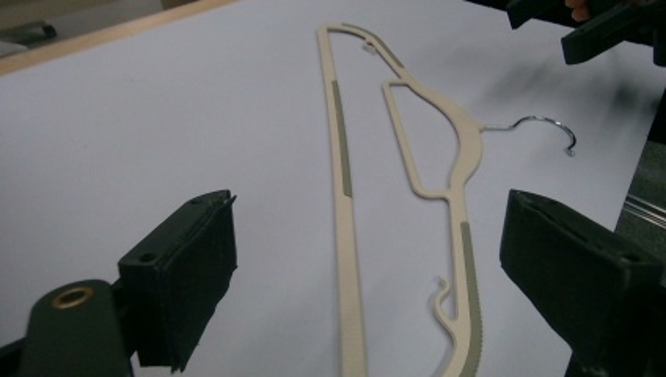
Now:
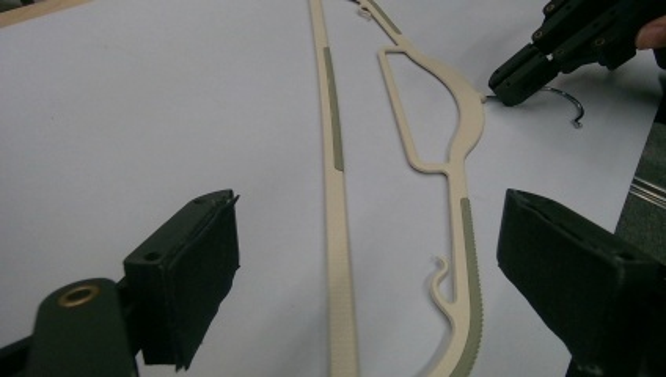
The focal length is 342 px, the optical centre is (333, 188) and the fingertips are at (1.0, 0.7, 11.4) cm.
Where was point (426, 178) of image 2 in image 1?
[428, 203]
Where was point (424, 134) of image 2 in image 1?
[426, 162]
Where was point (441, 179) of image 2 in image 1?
[442, 205]
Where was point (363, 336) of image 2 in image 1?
[371, 351]
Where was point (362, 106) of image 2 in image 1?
[368, 135]
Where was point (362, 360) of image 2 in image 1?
[370, 372]
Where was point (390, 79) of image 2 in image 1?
[394, 110]
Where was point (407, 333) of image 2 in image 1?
[412, 348]
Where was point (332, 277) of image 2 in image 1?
[342, 297]
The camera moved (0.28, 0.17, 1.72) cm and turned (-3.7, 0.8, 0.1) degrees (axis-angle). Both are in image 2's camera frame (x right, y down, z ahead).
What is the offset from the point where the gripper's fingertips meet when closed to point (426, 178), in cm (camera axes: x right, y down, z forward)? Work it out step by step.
In image 1: (428, 203)
Lens distortion: small
With the camera's turn undone = (428, 203) rotated by (3.7, -0.8, -0.1) degrees = (423, 181)
Parallax in x = 423 - 426 = -3 px, too small to triangulate
Depth by eye ≈ 21.4 cm
Right of the camera = (x - centre x) · depth / focal length = (426 - 333) · 21.4 / 342 = 5.8 cm
Down from the camera = (y - centre y) · depth / focal length = (178 - 188) · 21.4 / 342 = -0.6 cm
Offset = (right, down, depth) - fingertips = (5.8, -0.6, 21.4) - (1.0, 0.7, 11.4) = (4.8, -1.3, 10.0) cm
Between the fingers? no
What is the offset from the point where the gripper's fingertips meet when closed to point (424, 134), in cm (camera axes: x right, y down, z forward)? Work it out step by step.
In image 1: (426, 162)
Lens distortion: small
With the camera's turn undone = (426, 162) rotated by (3.7, -0.8, -0.1) degrees = (421, 140)
Parallax in y = 140 - 134 = 6 px, too small to triangulate
Depth by eye ≈ 24.1 cm
Right of the camera = (x - centre x) · depth / focal length = (424 - 333) · 24.1 / 342 = 6.4 cm
Down from the camera = (y - centre y) · depth / focal length = (134 - 188) · 24.1 / 342 = -3.8 cm
Offset = (right, down, depth) - fingertips = (6.4, -3.8, 24.1) - (1.0, 0.7, 11.4) = (5.4, -4.5, 12.7) cm
Between the fingers? no
